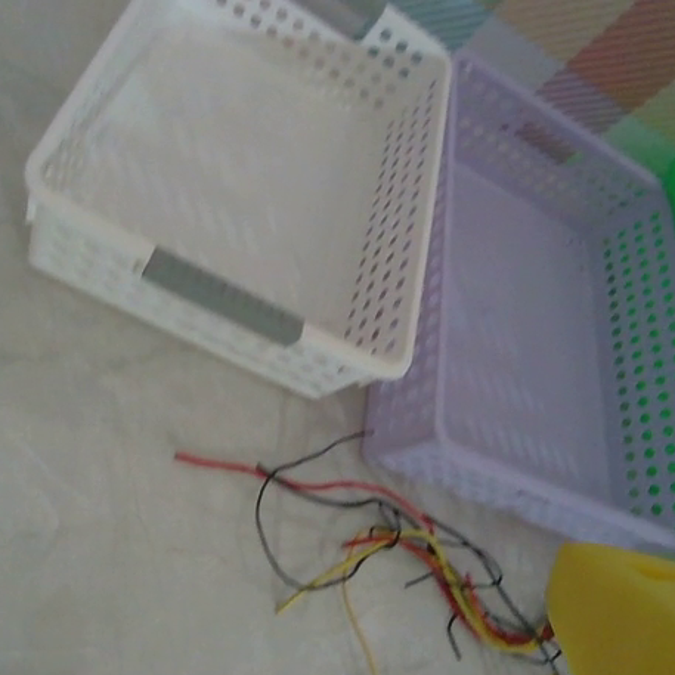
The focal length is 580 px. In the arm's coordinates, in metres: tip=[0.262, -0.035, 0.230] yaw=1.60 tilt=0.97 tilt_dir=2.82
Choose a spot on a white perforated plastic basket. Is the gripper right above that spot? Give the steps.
White perforated plastic basket: at (232, 176)
Spot straight below the gripper: (44, 608)
Offset right in the picture ≈ 0.085 m
Offset up in the picture ≈ 0.277 m
Picture right, in the arm's axes = (cos(yaw), sin(yaw)) = (cos(1.60), sin(1.60)) = (-0.029, 1.000)
Picture up, in the arm's axes = (-sin(yaw), cos(yaw)) = (-1.000, -0.029)
Move = offset right × picture right + offset up × picture up = 0.085 × (-0.029, 1.000) + 0.277 × (-1.000, -0.029) = (-0.279, 0.077) m
Goal = tip + move = (0.262, -0.035) + (-0.279, 0.077) = (-0.017, 0.042) m
Distance to move = √((-0.279)² + 0.077²) = 0.289 m
Lined up (within 0.02 m)? 0.289 ≥ 0.02, so no
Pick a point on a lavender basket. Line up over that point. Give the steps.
Lavender basket: at (550, 399)
Spot straight below the gripper: (44, 608)
Offset right in the picture ≈ 0.371 m
Offset up in the picture ≈ 0.157 m
Picture right, in the arm's axes = (cos(yaw), sin(yaw)) = (cos(1.60), sin(1.60)) = (-0.029, 1.000)
Picture up, in the arm's axes = (-sin(yaw), cos(yaw)) = (-1.000, -0.029)
Move = offset right × picture right + offset up × picture up = 0.371 × (-0.029, 1.000) + 0.157 × (-1.000, -0.029) = (-0.168, 0.366) m
Goal = tip + move = (0.262, -0.035) + (-0.168, 0.366) = (0.094, 0.331) m
Distance to move = √((-0.168)² + 0.366²) = 0.403 m
Already lined up (within 0.02 m)? 0.403 ≥ 0.02, so no
